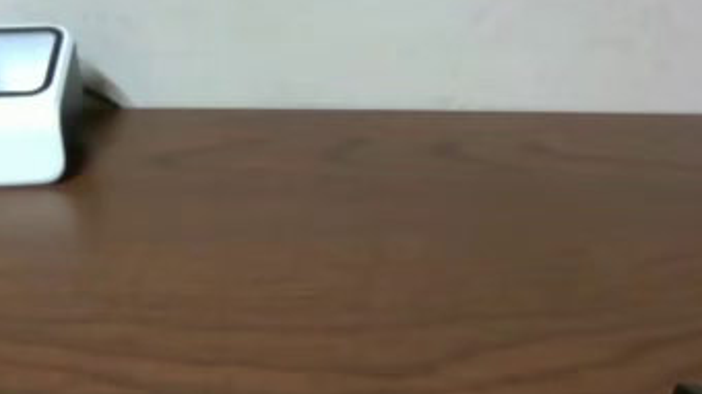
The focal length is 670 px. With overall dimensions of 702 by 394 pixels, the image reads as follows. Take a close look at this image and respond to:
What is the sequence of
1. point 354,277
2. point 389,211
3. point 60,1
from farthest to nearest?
point 60,1, point 389,211, point 354,277

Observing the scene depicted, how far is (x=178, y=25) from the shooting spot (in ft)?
1.817

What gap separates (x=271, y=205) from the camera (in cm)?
45.8

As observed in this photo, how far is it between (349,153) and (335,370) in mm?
237

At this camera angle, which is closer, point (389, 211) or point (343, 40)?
point (389, 211)

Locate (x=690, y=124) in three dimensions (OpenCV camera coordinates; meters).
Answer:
(0.292, -0.062, 0.596)

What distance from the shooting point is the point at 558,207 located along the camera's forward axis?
1.533 feet

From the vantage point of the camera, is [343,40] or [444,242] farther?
[343,40]

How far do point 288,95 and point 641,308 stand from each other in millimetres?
338

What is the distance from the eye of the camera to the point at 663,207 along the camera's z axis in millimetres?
472

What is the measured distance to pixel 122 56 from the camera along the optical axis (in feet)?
1.856

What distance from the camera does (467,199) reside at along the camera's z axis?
47.4cm

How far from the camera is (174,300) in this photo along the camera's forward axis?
14.49 inches

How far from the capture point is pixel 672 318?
0.369m

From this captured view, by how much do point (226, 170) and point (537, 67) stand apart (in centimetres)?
28.1

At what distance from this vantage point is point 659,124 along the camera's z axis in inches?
23.39

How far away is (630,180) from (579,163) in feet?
0.126

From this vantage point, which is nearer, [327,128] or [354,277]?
[354,277]

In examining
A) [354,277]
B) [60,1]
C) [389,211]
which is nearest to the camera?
[354,277]

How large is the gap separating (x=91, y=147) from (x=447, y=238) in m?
0.292

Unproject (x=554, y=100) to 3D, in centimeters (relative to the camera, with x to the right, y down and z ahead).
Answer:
(17.7, -8.5, 60.0)

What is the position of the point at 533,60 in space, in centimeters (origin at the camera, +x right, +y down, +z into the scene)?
(15.4, -11.5, 58.0)

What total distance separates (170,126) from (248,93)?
0.245ft
